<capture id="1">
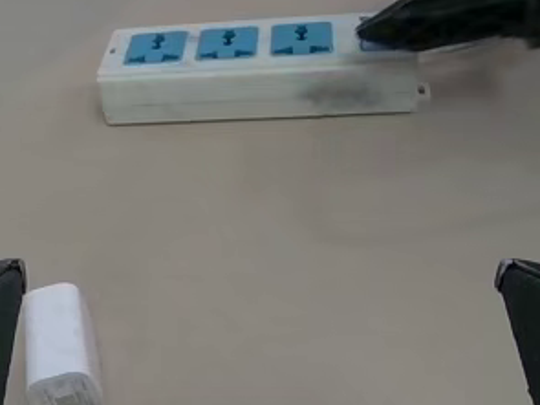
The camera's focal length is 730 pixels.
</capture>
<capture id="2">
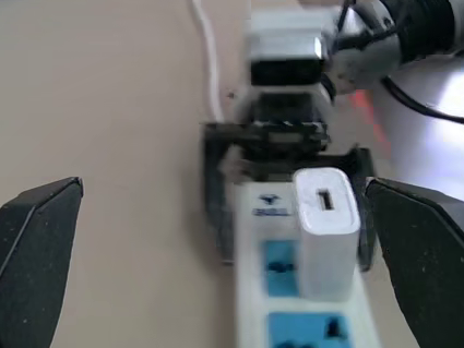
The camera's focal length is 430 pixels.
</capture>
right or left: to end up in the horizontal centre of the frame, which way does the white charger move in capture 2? Left.
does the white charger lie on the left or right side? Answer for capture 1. Left.
